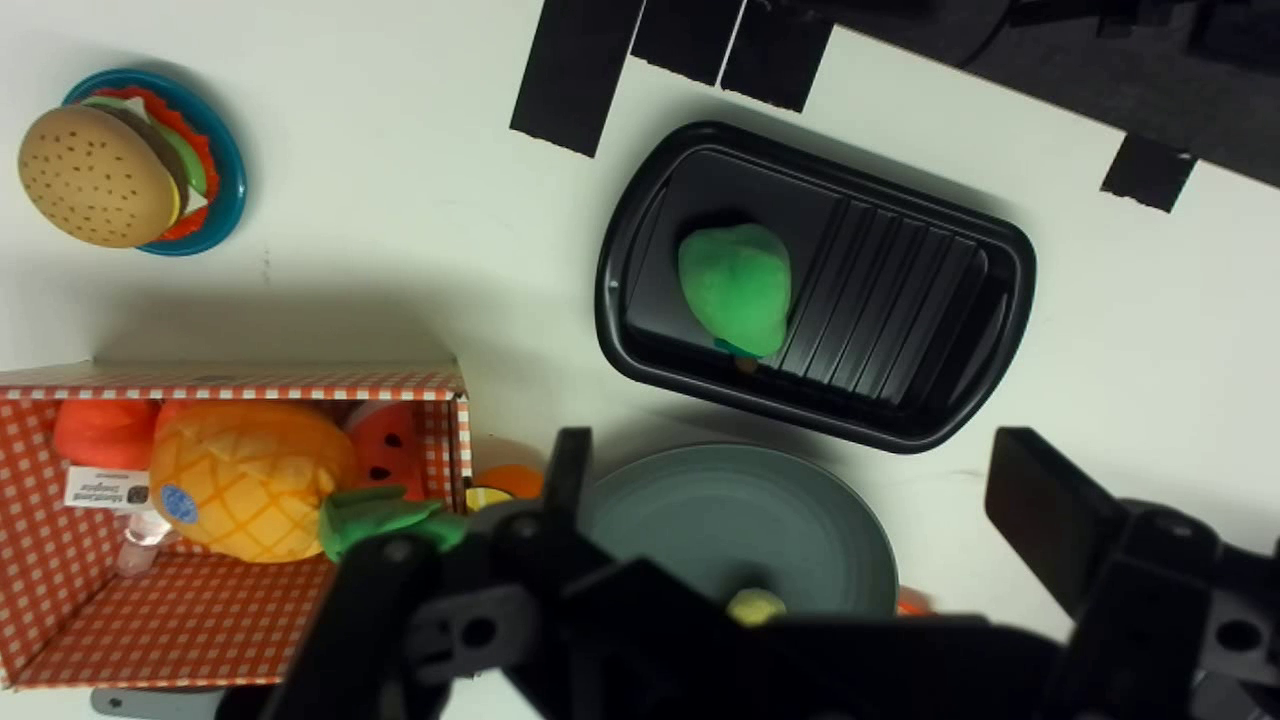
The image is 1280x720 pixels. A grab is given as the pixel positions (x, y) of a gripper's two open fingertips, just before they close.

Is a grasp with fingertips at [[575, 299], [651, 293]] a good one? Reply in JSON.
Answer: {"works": true}

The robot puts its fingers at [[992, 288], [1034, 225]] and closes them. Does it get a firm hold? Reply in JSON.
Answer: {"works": false, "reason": "finger_hits_object"}

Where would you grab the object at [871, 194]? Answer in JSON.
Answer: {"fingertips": [[859, 227], [895, 158]]}

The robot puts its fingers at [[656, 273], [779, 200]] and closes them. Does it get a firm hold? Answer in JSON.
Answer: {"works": false, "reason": "slips"}

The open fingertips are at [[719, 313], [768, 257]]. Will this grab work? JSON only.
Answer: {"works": false, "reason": "too_narrow"}

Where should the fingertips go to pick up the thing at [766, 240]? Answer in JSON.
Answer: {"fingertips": [[668, 294], [797, 291]]}

